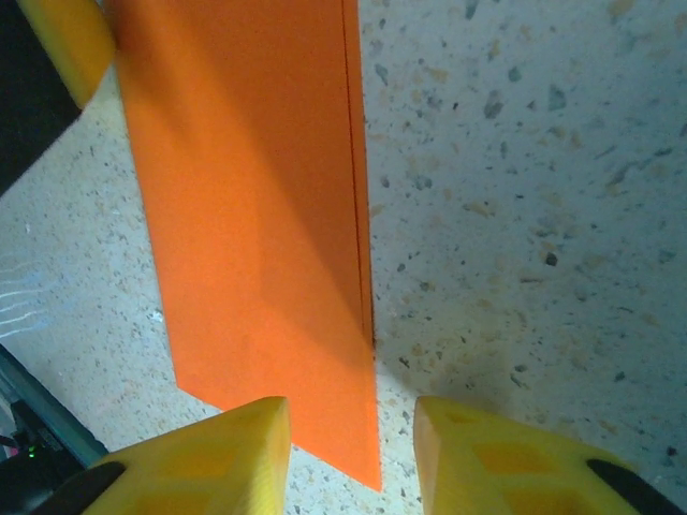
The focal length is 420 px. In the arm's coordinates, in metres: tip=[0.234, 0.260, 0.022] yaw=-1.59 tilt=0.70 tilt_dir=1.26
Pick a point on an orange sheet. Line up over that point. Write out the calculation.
Orange sheet: at (242, 91)
Going straight down, the gripper lands at: (384, 391)
Error right in the picture: about -0.042 m
Error up in the picture: about 0.071 m
Picture right, in the arm's axes = (cos(yaw), sin(yaw)) = (cos(-1.59), sin(-1.59)) = (-0.019, -1.000)
Picture up, in the arm's axes = (-sin(yaw), cos(yaw)) = (1.000, -0.019)
Move = error right * picture right + error up * picture up = -0.042 * (-0.019, -1.000) + 0.071 * (1.000, -0.019) = (0.072, 0.041) m
Goal = tip + move = (0.234, 0.260) + (0.072, 0.041) = (0.306, 0.301) m
Distance to move = sqrt(0.072^2 + 0.041^2) = 0.083 m
Already lined up (within 0.02 m)? 0.083 >= 0.02, so no
